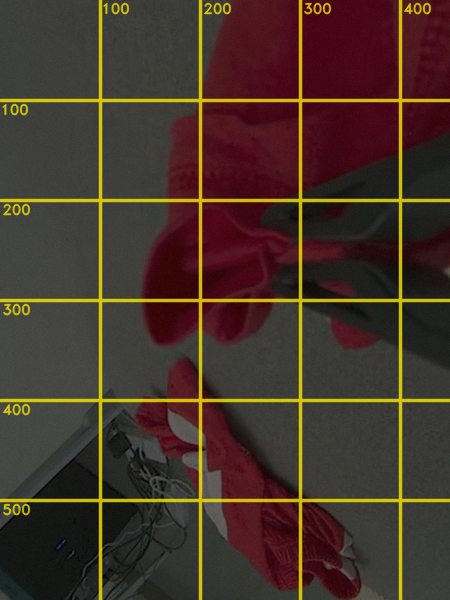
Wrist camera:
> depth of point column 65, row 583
That's 73.1in.
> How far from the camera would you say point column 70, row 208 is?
Maybe 17.5in.
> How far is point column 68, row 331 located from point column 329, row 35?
They're about 38.1in apart.
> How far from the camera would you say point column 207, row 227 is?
Around 4.1in.
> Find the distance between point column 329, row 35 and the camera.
Estimated at 4.7in.
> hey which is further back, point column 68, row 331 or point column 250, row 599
The farther one is point column 250, row 599.
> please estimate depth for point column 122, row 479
81.2in from the camera.
